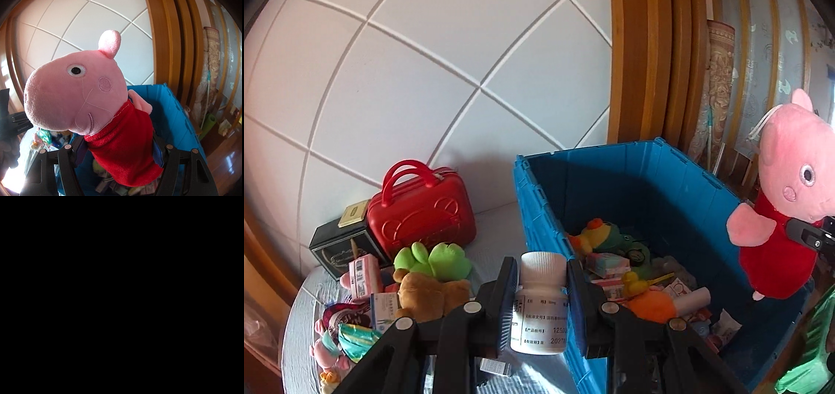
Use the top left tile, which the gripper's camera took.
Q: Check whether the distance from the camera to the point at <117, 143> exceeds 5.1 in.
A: nope
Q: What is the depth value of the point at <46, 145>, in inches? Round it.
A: 20 in
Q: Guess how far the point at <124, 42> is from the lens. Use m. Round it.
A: 0.58 m
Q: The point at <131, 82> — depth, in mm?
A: 740 mm
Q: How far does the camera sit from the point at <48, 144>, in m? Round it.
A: 0.51 m
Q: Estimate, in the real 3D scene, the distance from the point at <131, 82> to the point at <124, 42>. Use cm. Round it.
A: 32 cm
